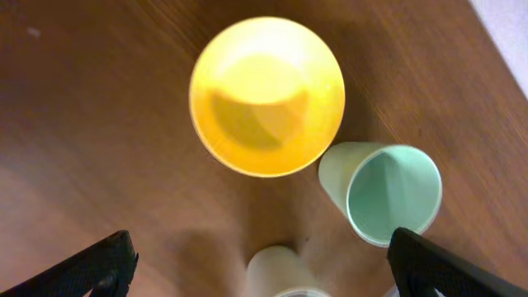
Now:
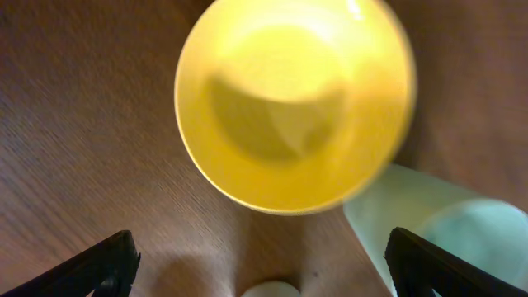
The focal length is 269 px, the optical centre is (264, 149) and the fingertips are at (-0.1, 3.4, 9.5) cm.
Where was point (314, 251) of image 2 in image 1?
[303, 218]
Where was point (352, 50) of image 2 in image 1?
[309, 65]
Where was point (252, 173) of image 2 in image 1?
[246, 157]
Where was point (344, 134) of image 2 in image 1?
[310, 123]
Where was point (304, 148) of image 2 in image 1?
[281, 135]
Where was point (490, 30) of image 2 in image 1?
[405, 40]
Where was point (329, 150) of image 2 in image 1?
[301, 135]
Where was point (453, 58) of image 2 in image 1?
[383, 61]
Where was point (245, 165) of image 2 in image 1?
[241, 152]
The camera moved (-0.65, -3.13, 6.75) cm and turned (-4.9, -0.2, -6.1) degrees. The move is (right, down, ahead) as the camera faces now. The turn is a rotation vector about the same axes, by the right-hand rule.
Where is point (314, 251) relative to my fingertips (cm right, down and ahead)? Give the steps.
In image 1: (303, 218)
Lens distortion: small
Without the rotation = (303, 218) rotated by (4.9, 0.2, 6.1) degrees = (297, 198)
Disparity in y = 198 - 251 = -53 px
Pixels from centre = 198 - 149 = 49 px
Depth = (focal length × move down - pixels from centre × move ahead) / disparity = (269 × (-3.13) - 49 × 6.75) / (-53) = (-841.97 - 330.75) / (-53) = -1172.72 / (-53) = 22.1 cm
Right of the camera = (x - centre x) × depth / focal length = (314 - 264) × 22.1 / 269 = 4.1 cm
Down from the camera = (y - centre y) × depth / focal length = (251 - 149) × 22.1 / 269 = 8.4 cm
From the fingertips = (right, down, depth) - fingertips = (4.1, 8.4, 22.1) - (-0.1, 3.4, 9.5) = (4.2, 5.0, 12.6) cm
Would the fingertips close on that exact spot? no
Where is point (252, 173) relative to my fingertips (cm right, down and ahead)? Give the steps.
In image 1: (246, 157)
Lens distortion: small
Without the rotation = (246, 157) rotated by (4.9, 0.2, 6.1) degrees = (247, 132)
Disparity in y = 132 - 173 = -41 px
Pixels from centre = 132 - 149 = -17 px
Depth = (focal length × move down - pixels from centre × move ahead) / disparity = (269 × (-3.13) - (-17) × 6.75) / (-41) = (-841.97 - (-114.75)) / (-41) = -727.22 / (-41) = 17.7 cm
Right of the camera = (x - centre x) × depth / focal length = (252 - 264) × 17.7 / 269 = -0.8 cm
Down from the camera = (y - centre y) × depth / focal length = (173 - 149) × 17.7 / 269 = 1.6 cm
From the fingertips = (right, down, depth) - fingertips = (-0.8, 1.6, 17.7) - (-0.1, 3.4, 9.5) = (-0.7, -1.8, 8.2) cm
Would the fingertips close on that exact spot? no
